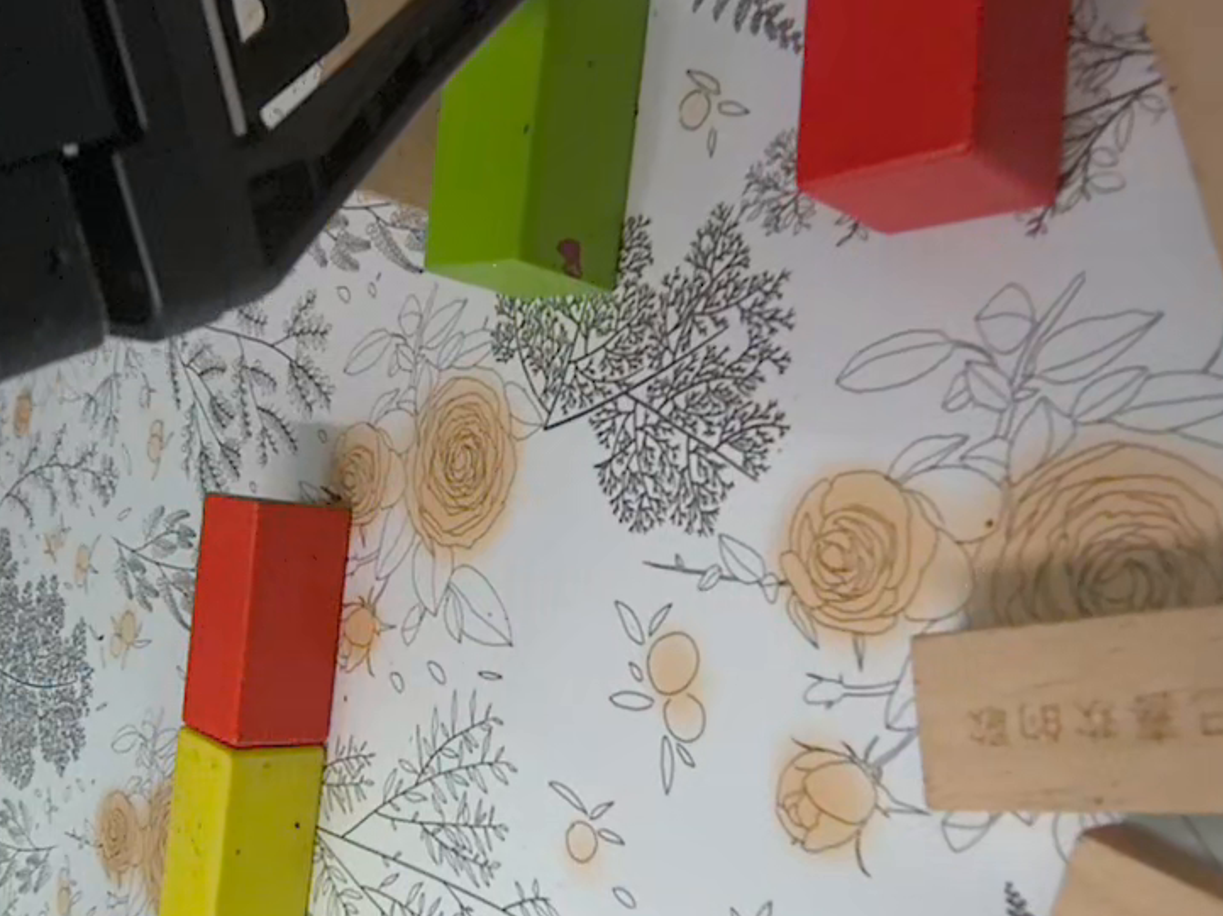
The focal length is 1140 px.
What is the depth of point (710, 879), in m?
0.214
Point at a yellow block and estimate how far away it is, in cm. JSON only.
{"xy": [249, 798], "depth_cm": 29.5}
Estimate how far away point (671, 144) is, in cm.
23.0
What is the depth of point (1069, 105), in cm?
17.2
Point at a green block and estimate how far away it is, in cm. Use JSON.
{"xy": [542, 100], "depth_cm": 22.3}
